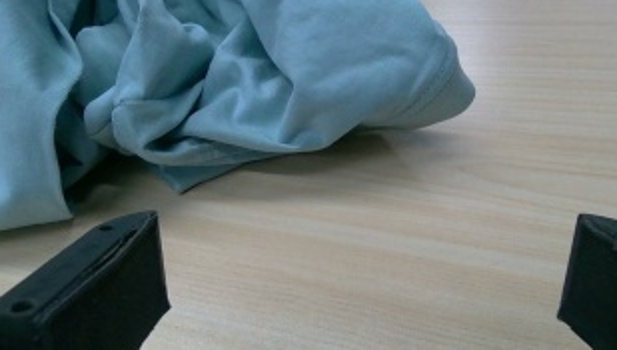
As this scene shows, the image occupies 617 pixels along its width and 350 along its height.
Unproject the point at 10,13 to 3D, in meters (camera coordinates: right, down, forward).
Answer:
(-0.128, -0.070, 0.194)

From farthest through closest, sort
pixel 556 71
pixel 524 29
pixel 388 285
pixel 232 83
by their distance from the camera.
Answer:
1. pixel 524 29
2. pixel 556 71
3. pixel 232 83
4. pixel 388 285

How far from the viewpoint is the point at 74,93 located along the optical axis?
215 millimetres

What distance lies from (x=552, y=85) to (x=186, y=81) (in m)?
0.222

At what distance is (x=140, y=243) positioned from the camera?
0.267 ft

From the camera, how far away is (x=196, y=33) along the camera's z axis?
0.762 ft

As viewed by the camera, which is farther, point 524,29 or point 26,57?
point 524,29

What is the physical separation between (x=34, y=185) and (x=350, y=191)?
13.9 centimetres

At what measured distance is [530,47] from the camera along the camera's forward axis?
32.5cm

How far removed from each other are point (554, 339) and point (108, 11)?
298 millimetres

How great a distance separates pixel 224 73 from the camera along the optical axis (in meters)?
0.221

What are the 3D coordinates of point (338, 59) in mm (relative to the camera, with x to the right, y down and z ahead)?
(13, -50, 189)

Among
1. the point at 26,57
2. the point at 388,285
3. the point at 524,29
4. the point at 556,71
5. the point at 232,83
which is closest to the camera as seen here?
the point at 388,285

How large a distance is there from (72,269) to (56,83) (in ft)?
0.489

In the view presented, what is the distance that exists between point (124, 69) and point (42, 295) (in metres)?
0.146

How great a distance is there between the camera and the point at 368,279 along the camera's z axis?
16.5 centimetres

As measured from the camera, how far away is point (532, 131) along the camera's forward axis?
0.769 feet

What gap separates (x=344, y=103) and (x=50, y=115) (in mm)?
120

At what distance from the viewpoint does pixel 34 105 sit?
178 mm

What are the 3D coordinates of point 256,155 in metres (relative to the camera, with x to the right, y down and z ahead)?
(-0.027, -0.010, 0.227)

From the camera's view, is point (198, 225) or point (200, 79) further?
point (200, 79)

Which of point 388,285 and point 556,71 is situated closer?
point 388,285

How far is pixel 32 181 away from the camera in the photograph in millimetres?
185
